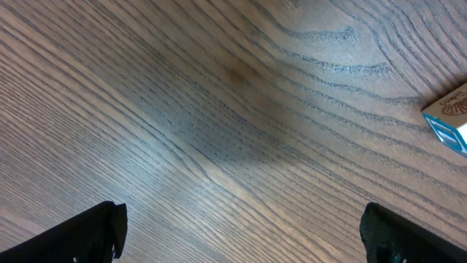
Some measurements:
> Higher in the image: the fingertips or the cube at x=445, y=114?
the cube at x=445, y=114
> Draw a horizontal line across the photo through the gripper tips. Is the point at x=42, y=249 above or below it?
below
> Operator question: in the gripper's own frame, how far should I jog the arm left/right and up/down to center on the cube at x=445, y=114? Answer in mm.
right 118 millimeters / up 24 millimeters
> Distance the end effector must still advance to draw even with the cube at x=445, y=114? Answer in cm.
approx. 5.0 centimeters
